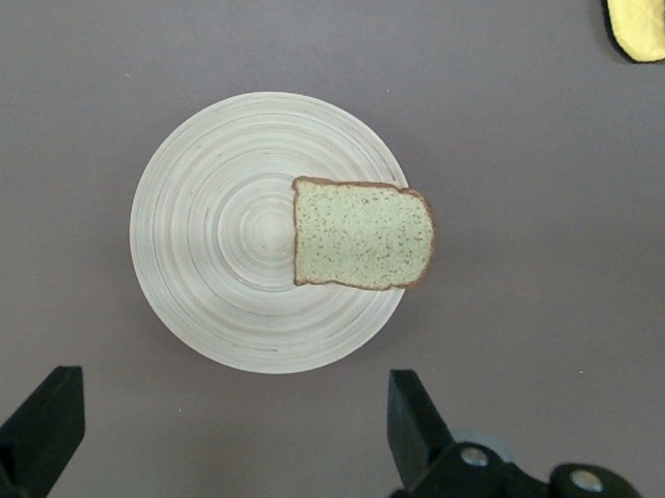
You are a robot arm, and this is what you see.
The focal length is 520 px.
| fingertips to the plate at (x=211, y=217) (centimeters) | 40.2 |
| fingertips to the bread at (x=365, y=235) (centimeters) | 37.2 |
